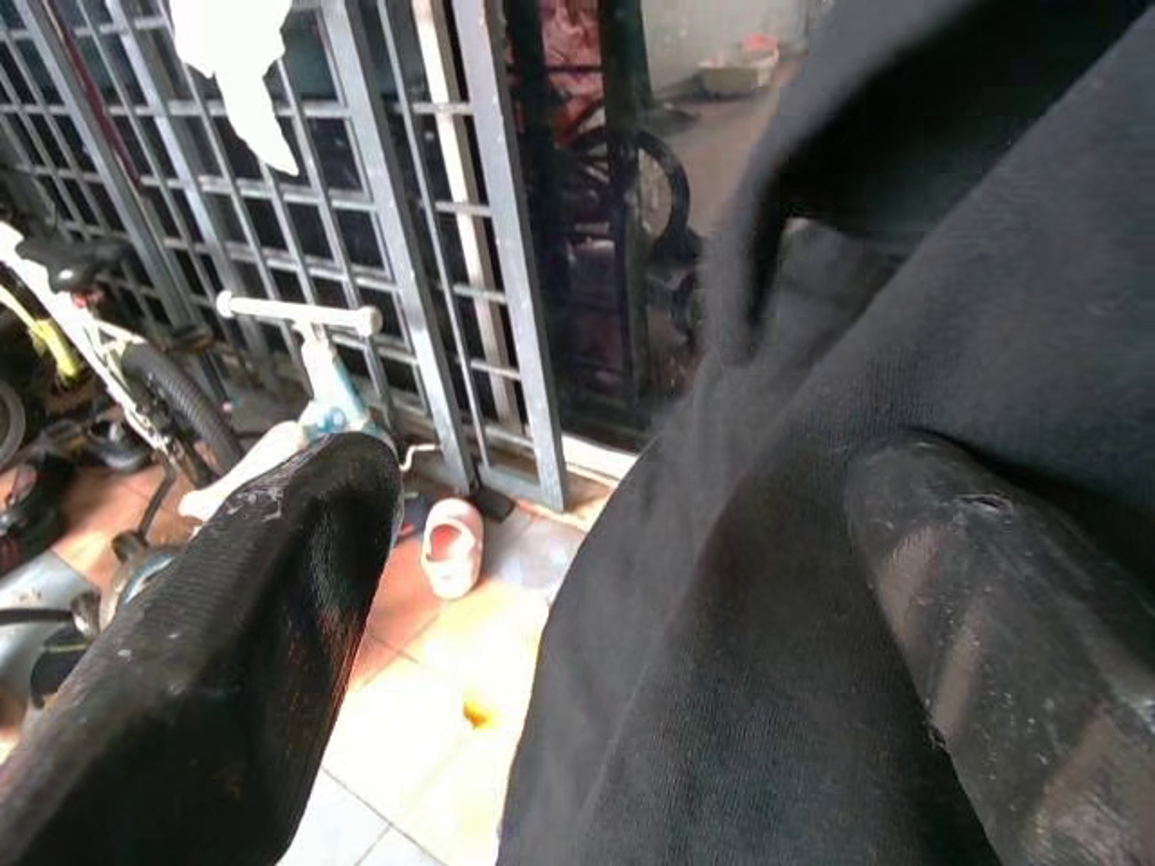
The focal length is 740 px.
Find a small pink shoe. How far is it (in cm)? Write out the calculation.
Location: (455, 527)
Opposite edges: (452, 498), (452, 598)
Span in pixels = 598 - 498 = 100 px
True span ≈ 15.4 cm
Distance from the camera = focal length × true span / span in pixels = 740 × 15.4 / 100 = 114.0 cm
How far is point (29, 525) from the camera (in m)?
1.294
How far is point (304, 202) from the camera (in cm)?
113.9
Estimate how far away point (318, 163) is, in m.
1.076
